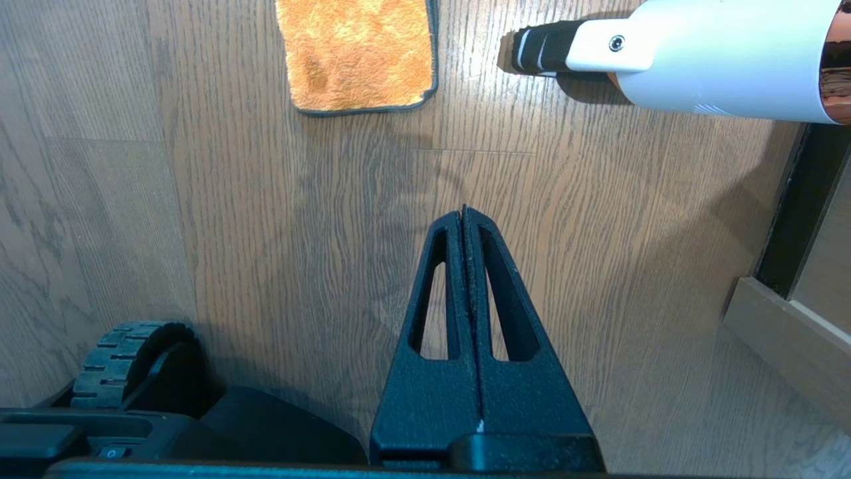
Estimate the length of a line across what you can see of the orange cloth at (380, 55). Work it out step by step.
Actual span ≈ 13.7 cm
Edge pixels: (286, 55), (432, 55)
Span in the image = 432 − 286 = 146 px
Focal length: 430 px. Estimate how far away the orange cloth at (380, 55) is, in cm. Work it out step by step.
Distance = focal length × actual span / span in the image = 430 × 13.7 / 146 = 40.3 cm
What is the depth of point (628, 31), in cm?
26.8
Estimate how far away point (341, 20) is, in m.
0.384
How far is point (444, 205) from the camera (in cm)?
44.8
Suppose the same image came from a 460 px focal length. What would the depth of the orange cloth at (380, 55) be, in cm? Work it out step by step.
Distance = focal length × actual span / span in the image = 460 × 13.7 / 146 = 43.2 cm
